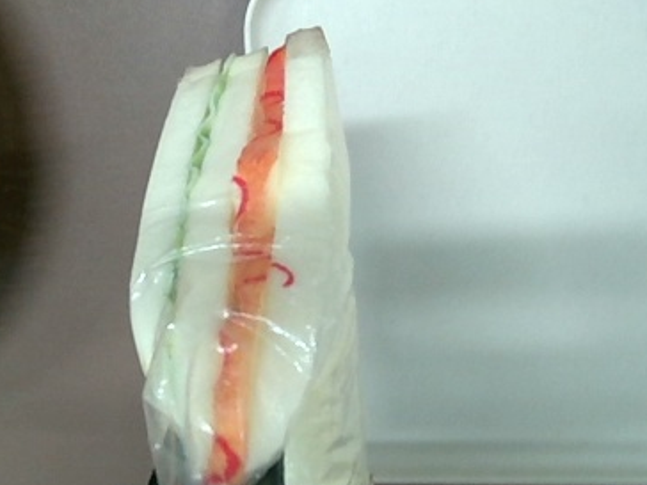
Of the surface at (564, 233) and the sandwich at (240, 281), the one sitting further away is the surface at (564, 233).
Of the surface at (217, 135) and the surface at (608, 292), the one with the larger depth is the surface at (608, 292).
Relative to the camera, the surface at (111, 484) sits at a depth of 15.2 inches.
The distance between the lens and the surface at (400, 70) is 13.1 inches.
The real-world distance between the surface at (452, 71) and the sandwich at (240, 281) is approximately 8.7 inches.
